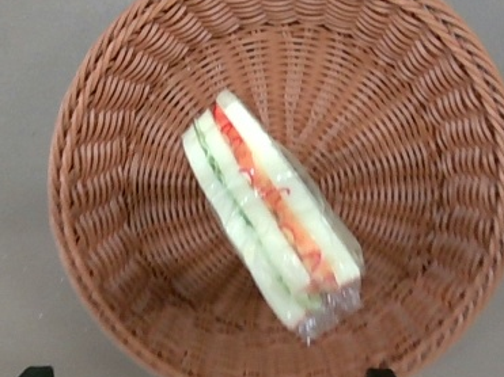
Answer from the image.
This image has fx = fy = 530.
- Report the distance the sandwich at pixel (271, 208) lies ahead of the fingertips along the gripper's heading.
- 12.7 cm
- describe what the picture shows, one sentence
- A plastic-wrapped sandwich with white bread and red-orange and green fillings lies in a round brown wicker basket on a grey surface.
- If the end effector travels 8.3 cm straight along where it's pointed, does it stop short of the basket at pixel (128, 282)?
- yes
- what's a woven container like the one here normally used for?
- It's normally used for holding or carrying things like bread, fruit or small household items.
- Relative to the hand, does the sandwich at pixel (271, 208) fall on the left or right?
- right
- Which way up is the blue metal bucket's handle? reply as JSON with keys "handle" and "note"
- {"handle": null, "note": "There's no blue metal bucket; the container is a brown woven basket, and no handle is visible."}
